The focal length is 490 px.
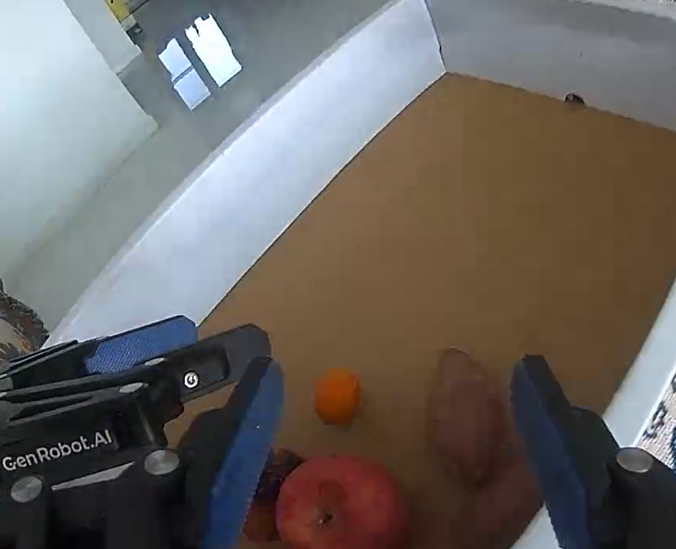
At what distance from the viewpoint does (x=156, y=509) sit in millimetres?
67

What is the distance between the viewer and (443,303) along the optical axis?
0.304 meters

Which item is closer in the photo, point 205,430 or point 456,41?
point 205,430

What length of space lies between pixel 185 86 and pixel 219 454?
2.495 meters

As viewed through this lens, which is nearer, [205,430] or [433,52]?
[205,430]

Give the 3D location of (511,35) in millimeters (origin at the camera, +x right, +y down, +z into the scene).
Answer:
(140, -197, 348)

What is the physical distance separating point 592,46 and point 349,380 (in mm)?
295

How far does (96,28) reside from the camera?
8.507 ft

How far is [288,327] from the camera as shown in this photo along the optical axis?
13.62 inches

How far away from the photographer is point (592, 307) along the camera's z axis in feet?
0.844

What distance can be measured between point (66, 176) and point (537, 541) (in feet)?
7.213

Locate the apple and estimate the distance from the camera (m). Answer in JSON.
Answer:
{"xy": [343, 512], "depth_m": 0.209}

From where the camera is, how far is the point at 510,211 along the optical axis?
1.051ft

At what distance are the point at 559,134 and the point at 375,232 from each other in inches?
6.47

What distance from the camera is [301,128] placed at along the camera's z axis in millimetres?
369

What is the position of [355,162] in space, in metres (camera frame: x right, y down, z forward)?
(0.014, -0.097, 0.414)

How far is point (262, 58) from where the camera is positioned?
204.9 centimetres
